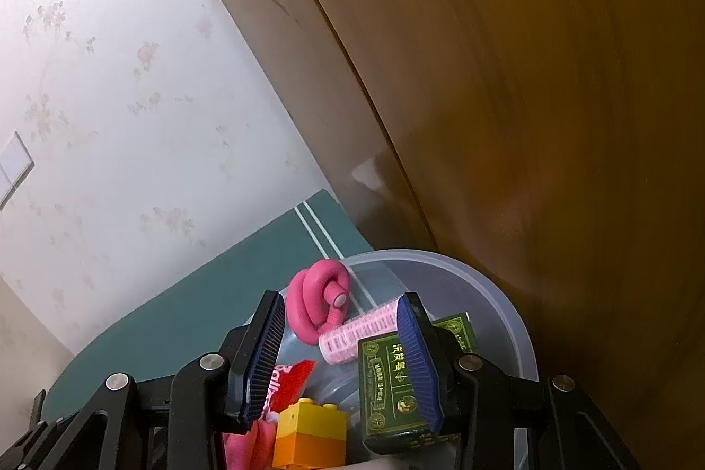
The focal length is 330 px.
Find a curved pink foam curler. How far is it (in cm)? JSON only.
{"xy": [317, 291], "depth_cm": 23.4}
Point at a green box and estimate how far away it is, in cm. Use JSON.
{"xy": [394, 425], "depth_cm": 12.8}
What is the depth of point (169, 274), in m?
0.623
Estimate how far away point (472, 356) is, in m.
0.076
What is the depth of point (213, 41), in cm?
49.7
